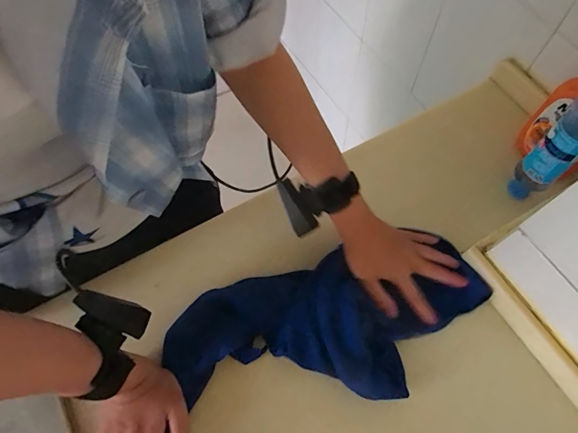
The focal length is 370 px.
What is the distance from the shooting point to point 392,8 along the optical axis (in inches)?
31.73

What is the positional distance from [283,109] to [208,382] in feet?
1.01

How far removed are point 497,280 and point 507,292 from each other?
16mm

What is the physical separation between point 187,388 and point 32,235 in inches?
8.52

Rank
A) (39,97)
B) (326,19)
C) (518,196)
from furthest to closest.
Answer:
(326,19)
(518,196)
(39,97)

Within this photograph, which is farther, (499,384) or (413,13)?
(413,13)

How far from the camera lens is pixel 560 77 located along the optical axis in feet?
1.68

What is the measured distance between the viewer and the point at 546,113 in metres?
0.47

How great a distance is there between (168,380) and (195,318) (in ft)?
0.22

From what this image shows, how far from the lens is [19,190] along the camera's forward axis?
290 mm

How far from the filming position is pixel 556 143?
1.308 ft

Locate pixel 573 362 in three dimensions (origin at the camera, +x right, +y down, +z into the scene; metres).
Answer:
(0.308, 0.159, 0.382)

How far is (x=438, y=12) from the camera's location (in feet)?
2.26

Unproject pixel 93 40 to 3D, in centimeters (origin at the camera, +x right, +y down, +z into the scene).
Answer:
(-8.0, -7.2, 15.9)

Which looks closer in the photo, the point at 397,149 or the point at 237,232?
the point at 237,232

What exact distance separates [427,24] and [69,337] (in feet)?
2.57

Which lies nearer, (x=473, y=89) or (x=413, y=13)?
(x=473, y=89)

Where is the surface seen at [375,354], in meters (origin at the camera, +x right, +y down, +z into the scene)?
(0.097, 0.154, 0.410)

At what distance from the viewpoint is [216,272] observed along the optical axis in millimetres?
489

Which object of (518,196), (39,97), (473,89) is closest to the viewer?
(39,97)

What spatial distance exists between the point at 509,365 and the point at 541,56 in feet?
1.44

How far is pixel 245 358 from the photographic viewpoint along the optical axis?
42.2 centimetres

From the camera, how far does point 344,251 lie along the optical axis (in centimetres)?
43.1
